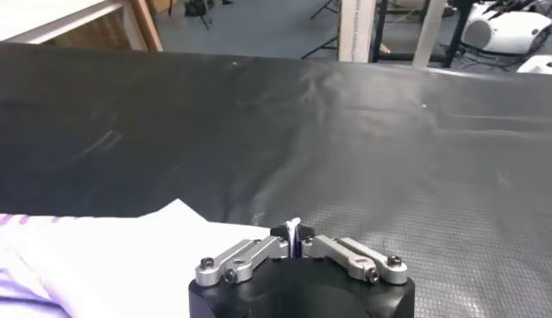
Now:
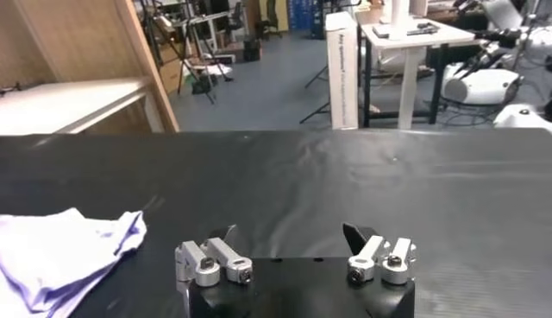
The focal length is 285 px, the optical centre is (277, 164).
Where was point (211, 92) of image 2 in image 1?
[207, 15]
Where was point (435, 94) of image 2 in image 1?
[455, 37]
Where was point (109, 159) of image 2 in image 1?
[64, 78]
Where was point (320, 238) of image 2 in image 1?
[320, 201]
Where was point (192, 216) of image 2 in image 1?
[158, 159]
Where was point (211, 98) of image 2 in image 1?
[206, 23]
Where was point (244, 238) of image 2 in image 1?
[220, 195]
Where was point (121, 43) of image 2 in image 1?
out of view
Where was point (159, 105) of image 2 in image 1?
[140, 21]
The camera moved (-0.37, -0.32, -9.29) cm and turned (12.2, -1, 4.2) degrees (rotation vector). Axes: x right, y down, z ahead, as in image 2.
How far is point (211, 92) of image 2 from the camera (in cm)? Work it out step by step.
Same point in image 1: (207, 15)
Lens distortion: small
Without the rotation = (207, 15) rotated by (-12.2, 1, -4.2) degrees = (210, 91)
Shift in x = 210 - 211 = -1 px, too small to triangulate
Depth ~ 371.4 cm
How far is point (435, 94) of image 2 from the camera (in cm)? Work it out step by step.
Same point in image 1: (455, 37)
Lens distortion: small
Without the rotation = (455, 37) rotated by (-12.2, 1, -4.2) degrees = (442, 92)
Shift in x = 442 - 435 = 7 px, too small to triangulate
Depth ~ 205.5 cm
